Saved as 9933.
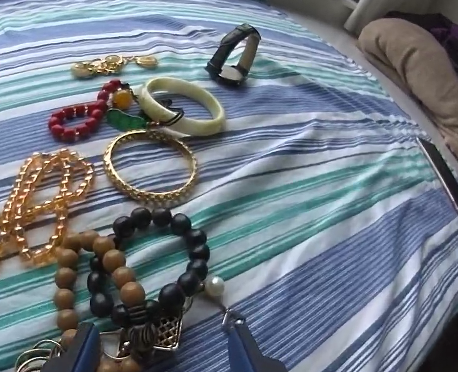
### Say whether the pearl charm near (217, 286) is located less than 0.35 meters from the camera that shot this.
Yes

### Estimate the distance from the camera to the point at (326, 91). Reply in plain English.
Depth: 0.424 meters.

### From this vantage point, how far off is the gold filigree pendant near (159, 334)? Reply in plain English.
Around 0.134 meters.

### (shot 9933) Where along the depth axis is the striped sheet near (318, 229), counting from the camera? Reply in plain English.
Approximately 0.241 meters.

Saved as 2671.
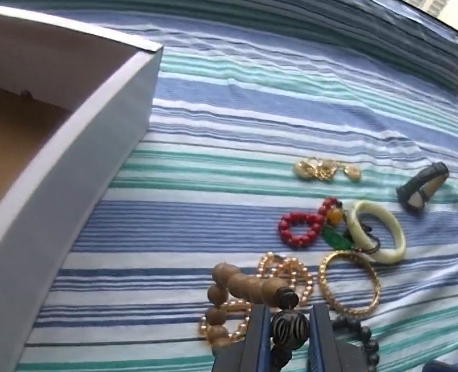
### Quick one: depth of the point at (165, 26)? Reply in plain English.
It's roughly 0.536 meters from the lens.

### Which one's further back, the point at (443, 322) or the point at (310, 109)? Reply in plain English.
I think the point at (310, 109).

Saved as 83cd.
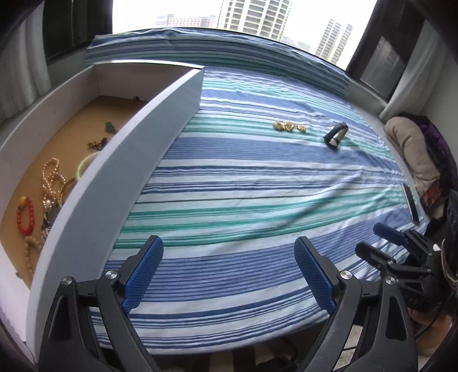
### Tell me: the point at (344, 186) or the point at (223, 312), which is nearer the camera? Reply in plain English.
The point at (223, 312) is the nearer one.

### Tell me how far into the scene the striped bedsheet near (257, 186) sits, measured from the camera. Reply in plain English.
Maybe 0.269 meters.

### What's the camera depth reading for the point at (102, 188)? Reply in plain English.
0.135 meters, roughly.

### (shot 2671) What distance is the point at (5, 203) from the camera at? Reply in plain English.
Roughly 0.164 meters.

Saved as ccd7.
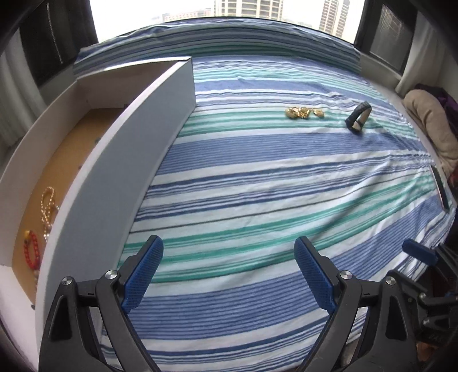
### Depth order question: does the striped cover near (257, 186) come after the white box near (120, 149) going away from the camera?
Yes

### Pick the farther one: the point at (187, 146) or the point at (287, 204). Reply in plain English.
The more distant is the point at (187, 146).

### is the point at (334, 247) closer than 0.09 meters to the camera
No

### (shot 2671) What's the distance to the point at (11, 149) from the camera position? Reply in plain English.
Around 0.302 meters.

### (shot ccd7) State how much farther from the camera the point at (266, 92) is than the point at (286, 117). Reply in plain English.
Just about 0.045 meters.

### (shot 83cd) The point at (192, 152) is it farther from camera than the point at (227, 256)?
Yes

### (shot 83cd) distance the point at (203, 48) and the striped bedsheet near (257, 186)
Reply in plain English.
It's about 0.554 meters.

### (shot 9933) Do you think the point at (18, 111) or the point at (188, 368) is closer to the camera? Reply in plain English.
I'd say the point at (188, 368).

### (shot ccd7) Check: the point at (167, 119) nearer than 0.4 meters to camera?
Yes

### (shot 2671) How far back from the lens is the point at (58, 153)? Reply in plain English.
Roughly 0.195 meters from the viewpoint.

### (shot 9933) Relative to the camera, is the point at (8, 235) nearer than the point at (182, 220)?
Yes

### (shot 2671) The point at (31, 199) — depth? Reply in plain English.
The point at (31, 199) sits about 0.175 meters away.

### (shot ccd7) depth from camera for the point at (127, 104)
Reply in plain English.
Roughly 0.297 meters.

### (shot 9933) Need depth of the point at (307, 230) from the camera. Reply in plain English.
Depth: 0.237 meters.

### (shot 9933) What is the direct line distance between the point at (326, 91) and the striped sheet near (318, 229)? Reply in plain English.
It's about 0.258 meters.

